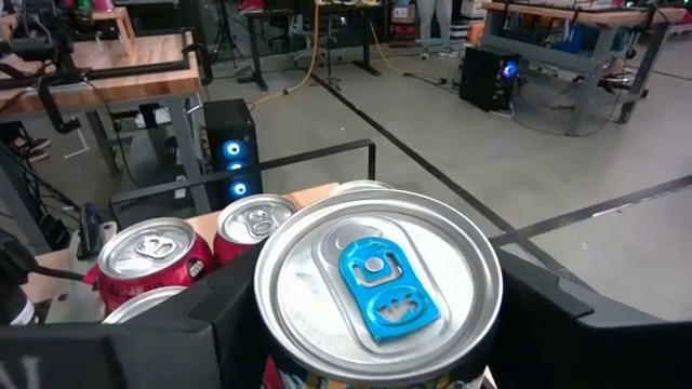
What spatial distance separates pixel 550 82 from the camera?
2.943 m

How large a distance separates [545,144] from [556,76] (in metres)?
0.807

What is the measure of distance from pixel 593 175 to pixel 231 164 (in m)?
2.165

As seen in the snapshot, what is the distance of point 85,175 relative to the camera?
2126 millimetres

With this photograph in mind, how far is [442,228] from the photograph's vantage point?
0.086m

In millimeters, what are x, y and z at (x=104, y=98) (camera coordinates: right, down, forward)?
(-744, -286, 1087)

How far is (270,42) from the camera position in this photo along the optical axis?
4.435 m

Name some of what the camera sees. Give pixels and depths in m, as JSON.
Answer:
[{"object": "canned beverage", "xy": [377, 283], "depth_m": 0.075}]

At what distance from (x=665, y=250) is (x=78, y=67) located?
2554 millimetres

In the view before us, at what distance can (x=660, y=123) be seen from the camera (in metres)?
2.804

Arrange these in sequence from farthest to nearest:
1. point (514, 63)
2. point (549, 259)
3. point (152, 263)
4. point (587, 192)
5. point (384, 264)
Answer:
point (514, 63) > point (587, 192) > point (549, 259) > point (152, 263) > point (384, 264)

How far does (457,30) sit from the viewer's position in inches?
171.57

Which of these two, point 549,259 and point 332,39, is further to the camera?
point 332,39

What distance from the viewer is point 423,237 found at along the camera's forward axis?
0.280 feet

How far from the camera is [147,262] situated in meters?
0.204

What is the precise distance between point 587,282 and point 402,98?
2416 millimetres

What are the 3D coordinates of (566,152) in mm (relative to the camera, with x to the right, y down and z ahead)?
(1570, -264, 2450)

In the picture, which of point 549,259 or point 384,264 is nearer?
point 384,264
